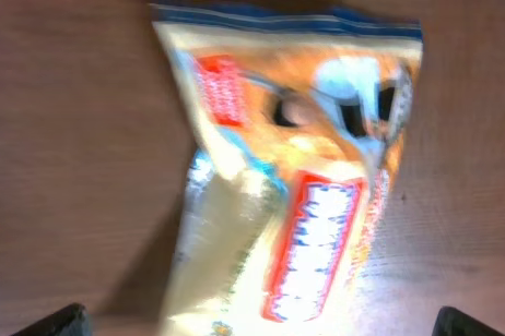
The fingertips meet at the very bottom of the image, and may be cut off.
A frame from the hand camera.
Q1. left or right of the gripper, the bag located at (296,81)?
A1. Confirmed: right.

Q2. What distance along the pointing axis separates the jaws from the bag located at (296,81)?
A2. The bag located at (296,81): 10.3 cm.

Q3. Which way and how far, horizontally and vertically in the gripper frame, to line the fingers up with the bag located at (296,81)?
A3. Move 1.7 cm to the right and 5.1 cm up.

